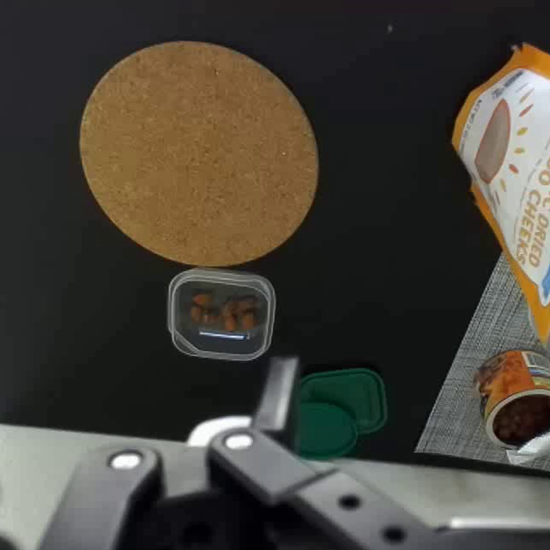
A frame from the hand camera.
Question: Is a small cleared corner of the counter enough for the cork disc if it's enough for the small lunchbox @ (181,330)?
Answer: no

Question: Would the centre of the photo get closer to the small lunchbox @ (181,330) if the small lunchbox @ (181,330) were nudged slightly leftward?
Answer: no

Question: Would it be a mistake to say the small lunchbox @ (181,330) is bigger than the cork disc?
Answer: yes

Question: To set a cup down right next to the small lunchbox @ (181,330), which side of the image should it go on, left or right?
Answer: left

